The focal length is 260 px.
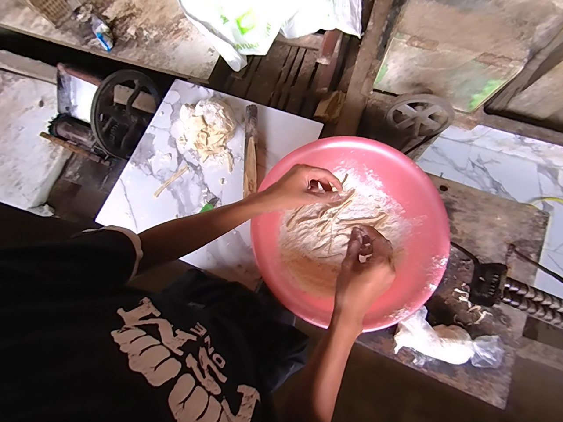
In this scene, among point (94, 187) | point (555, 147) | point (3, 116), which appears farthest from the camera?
point (555, 147)

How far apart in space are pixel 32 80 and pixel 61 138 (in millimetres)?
599

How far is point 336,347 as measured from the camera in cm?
37.2

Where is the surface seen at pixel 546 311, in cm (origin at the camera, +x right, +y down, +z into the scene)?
(39.1, 14.8, 38.4)

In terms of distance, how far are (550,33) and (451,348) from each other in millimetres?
1586

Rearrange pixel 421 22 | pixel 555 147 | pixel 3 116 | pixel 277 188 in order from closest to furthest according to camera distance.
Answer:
1. pixel 277 188
2. pixel 421 22
3. pixel 3 116
4. pixel 555 147

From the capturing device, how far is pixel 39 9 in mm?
1101

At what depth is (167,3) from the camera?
1.142 meters

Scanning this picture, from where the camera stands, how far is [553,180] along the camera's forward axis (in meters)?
1.472

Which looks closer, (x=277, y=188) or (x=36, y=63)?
(x=277, y=188)

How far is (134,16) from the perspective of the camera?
1125mm

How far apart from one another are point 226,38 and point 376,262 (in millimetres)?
1042

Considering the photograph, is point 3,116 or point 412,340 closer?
point 412,340

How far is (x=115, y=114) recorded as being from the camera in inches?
29.29

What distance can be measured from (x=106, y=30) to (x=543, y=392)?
257.3 cm

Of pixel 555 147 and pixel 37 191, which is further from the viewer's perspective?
pixel 555 147

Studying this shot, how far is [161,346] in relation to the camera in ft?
0.915

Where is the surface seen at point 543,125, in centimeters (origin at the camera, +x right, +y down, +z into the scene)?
(146.1, -47.6, 145.1)

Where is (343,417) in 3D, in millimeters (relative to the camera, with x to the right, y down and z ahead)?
(334, 1121, 1409)

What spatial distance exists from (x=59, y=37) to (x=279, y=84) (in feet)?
3.142

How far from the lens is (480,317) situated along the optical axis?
24.05 inches

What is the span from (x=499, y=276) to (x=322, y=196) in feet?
0.953

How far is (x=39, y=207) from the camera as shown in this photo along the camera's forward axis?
1.010m
